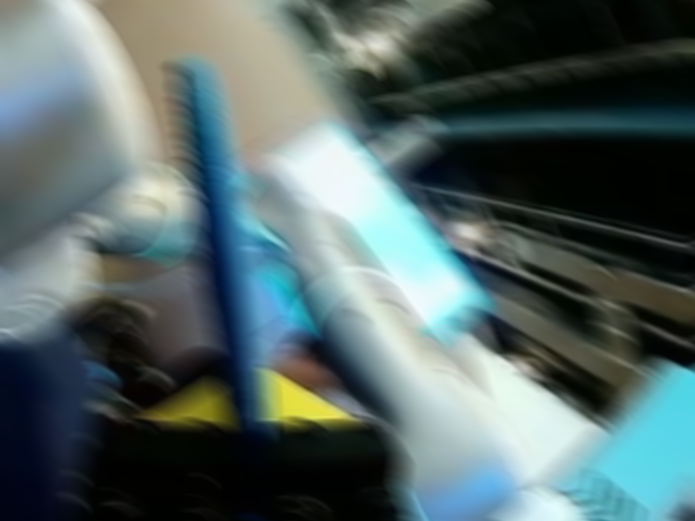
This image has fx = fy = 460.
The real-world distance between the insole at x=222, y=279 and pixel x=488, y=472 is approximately 0.29 m.
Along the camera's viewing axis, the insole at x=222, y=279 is 0.08 m out.
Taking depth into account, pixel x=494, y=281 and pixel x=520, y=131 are 4.14 m apart.
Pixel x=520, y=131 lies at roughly 6.35 m from the camera.
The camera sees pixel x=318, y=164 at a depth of 1.91 m.
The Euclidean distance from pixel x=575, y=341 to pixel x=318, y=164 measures 7.94 m.
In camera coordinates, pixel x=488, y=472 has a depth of 0.29 m.
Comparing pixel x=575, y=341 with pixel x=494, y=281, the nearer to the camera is pixel x=575, y=341.
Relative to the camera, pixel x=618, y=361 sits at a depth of 7.15 m.
